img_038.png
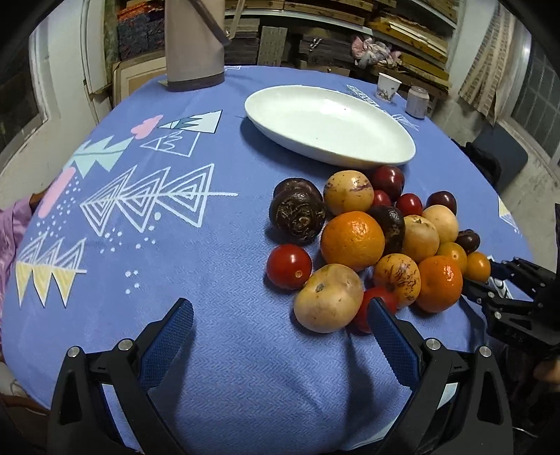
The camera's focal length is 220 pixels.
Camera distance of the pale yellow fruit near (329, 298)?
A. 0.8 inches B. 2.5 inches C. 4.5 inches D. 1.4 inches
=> C
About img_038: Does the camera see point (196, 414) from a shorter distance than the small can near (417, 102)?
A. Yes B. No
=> A
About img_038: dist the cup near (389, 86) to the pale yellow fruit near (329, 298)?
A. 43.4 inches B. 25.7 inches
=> B
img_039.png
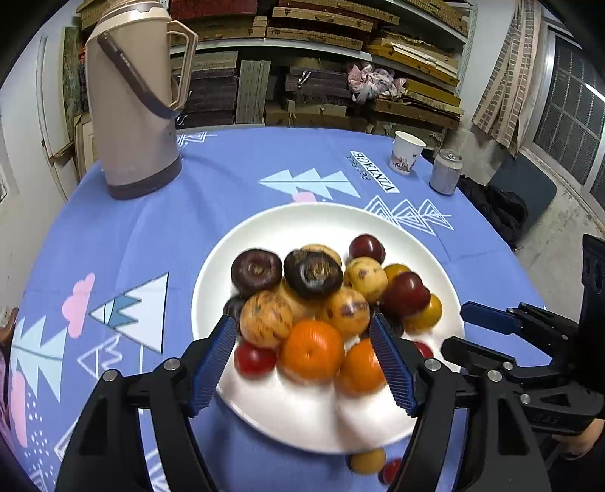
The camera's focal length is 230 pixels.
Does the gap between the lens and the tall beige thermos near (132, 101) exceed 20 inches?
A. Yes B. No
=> B
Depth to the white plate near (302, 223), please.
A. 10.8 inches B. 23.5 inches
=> A
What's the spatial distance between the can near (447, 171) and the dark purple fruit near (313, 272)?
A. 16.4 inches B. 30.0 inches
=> A
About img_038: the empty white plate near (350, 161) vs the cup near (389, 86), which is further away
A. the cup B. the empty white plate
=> A
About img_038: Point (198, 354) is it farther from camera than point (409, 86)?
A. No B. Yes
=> A
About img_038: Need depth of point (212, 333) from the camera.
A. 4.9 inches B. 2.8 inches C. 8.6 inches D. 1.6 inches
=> A
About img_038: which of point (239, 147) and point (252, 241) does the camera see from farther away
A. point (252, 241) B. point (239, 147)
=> B
